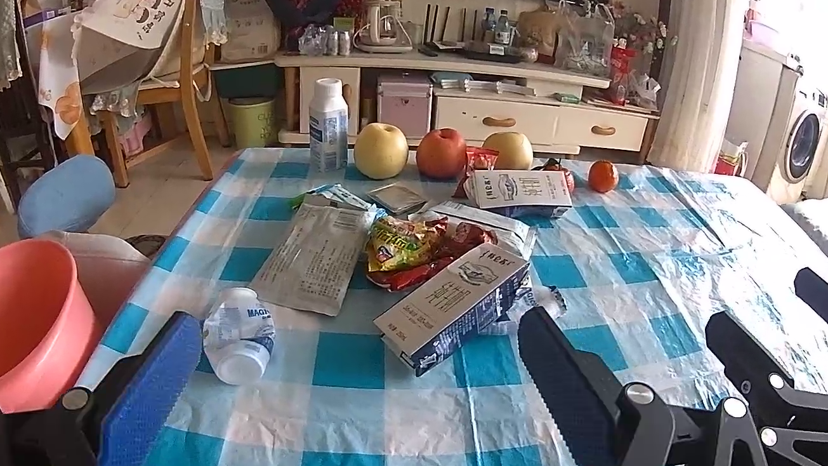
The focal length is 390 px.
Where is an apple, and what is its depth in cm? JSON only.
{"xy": [441, 154], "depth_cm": 54.8}
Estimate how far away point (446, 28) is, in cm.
167.5
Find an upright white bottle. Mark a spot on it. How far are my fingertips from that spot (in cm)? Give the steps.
Where the fingertips would meet: at (361, 306), depth ≈ 13.1 cm
Upright white bottle: at (328, 124), depth ≈ 55.1 cm
Forward = object depth − fingertip depth = 55.1 − 13.1 = 42.0 cm
Right of the fingertips ≈ -4.9 cm
Down from the fingertips ≈ -14.9 cm
Distance = √(forward² + right² + down²) = √(42.0² + (-4.9)² + (-14.9)²) = 44.8 cm
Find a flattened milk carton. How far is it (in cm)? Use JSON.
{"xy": [454, 302], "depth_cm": 29.4}
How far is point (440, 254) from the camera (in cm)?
37.4
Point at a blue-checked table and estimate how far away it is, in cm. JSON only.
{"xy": [360, 426], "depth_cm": 24.6}
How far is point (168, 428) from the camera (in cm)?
22.9
